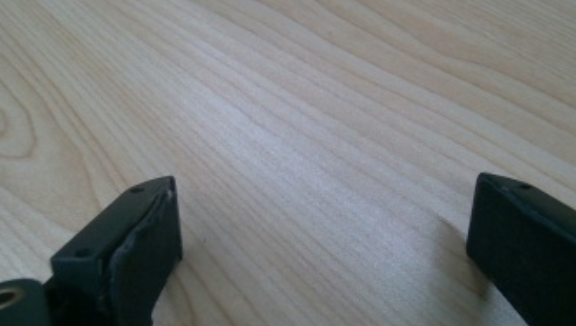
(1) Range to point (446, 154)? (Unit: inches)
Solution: 4.6
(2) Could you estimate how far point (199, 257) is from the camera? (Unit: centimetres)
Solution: 10.2
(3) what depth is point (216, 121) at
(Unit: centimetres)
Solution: 12.5
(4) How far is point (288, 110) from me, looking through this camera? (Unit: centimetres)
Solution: 12.7
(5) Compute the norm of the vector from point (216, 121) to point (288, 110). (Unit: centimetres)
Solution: 2.4
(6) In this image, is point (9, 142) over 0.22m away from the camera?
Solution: No
